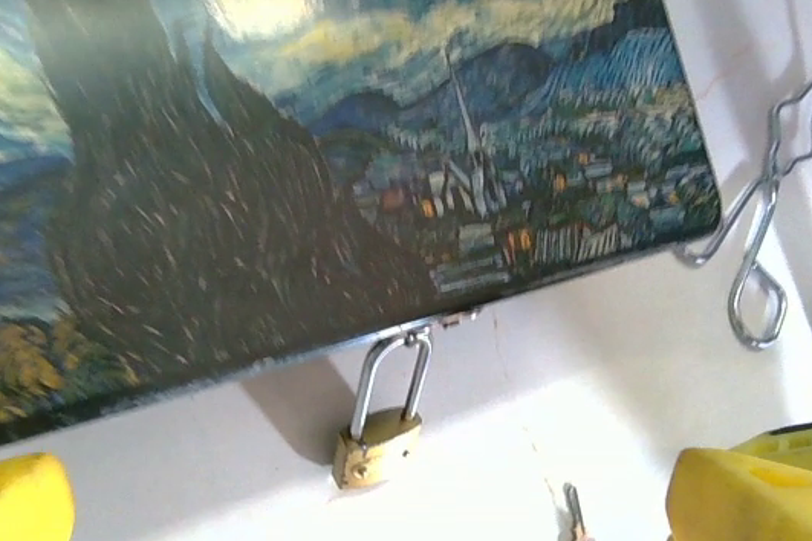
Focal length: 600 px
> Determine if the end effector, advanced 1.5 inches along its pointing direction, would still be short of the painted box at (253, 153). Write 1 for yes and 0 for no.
1
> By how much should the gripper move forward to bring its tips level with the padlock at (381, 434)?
about 3.5 inches
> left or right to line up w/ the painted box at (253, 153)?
left
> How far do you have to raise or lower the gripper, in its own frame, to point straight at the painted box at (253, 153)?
up by 1.4 inches
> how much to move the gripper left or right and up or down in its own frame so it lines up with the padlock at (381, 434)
right by 0.2 inches; down by 2.8 inches
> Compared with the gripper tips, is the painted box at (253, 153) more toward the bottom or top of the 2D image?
top
